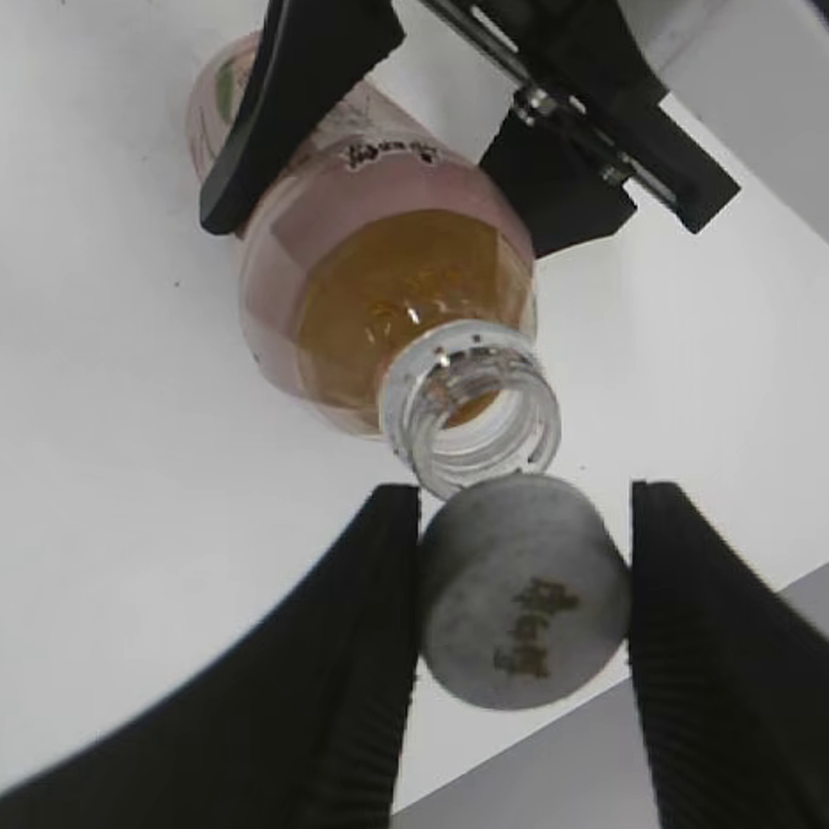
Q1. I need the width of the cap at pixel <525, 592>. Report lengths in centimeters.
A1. It measures about 2.7 centimeters.

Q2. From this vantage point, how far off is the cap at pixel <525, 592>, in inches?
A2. Roughly 4.3 inches from the viewpoint.

